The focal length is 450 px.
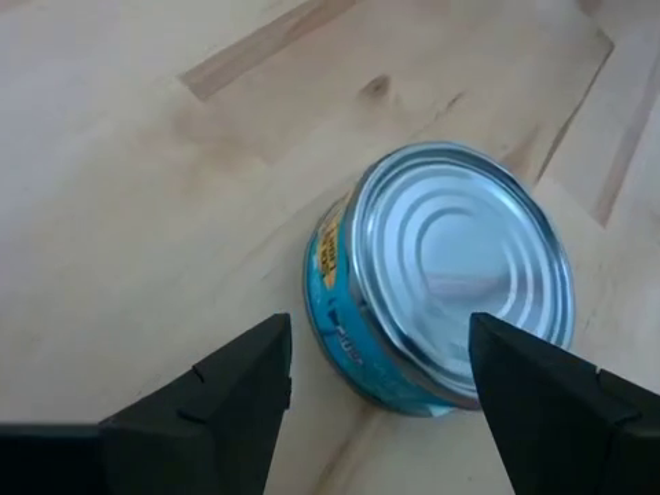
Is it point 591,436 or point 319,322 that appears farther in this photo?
point 319,322

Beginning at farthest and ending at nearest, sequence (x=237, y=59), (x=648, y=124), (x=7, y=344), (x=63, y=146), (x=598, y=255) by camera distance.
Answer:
(x=648, y=124) > (x=598, y=255) > (x=237, y=59) > (x=63, y=146) > (x=7, y=344)

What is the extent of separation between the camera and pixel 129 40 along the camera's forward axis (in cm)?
14.9

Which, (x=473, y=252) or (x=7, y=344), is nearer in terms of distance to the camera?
(x=7, y=344)

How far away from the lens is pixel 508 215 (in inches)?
5.66

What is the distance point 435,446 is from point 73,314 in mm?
113

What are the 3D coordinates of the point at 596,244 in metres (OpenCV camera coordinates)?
(0.128, -0.002, 0.209)

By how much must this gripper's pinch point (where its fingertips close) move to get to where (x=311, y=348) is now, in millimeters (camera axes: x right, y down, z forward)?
(-19, 11, 27)

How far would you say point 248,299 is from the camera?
134 mm

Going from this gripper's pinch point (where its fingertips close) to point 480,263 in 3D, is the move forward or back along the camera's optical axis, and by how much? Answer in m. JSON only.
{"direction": "forward", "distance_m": 0.024}

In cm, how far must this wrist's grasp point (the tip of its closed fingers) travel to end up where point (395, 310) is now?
0.8

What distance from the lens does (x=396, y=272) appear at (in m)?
0.119

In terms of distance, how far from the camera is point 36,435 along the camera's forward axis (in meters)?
0.035

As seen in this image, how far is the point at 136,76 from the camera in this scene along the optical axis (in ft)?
0.478

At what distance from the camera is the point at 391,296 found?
11.5 centimetres

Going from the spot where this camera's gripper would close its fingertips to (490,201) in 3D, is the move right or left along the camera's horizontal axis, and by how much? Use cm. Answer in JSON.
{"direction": "right", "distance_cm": 3.8}

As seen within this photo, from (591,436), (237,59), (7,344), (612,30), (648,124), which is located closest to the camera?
(591,436)

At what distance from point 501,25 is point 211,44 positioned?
6.65 inches

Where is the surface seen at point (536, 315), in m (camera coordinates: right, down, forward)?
(0.063, 0.021, 0.133)

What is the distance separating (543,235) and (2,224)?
159 millimetres

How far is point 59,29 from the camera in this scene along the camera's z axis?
141 millimetres

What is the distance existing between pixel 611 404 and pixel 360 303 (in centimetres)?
6.2

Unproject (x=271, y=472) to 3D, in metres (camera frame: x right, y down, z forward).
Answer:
(-0.016, 0.061, 0.119)

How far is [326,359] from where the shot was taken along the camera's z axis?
137 millimetres

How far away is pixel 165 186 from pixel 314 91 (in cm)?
7.1

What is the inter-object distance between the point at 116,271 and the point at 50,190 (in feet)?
0.094

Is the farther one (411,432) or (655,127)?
(655,127)
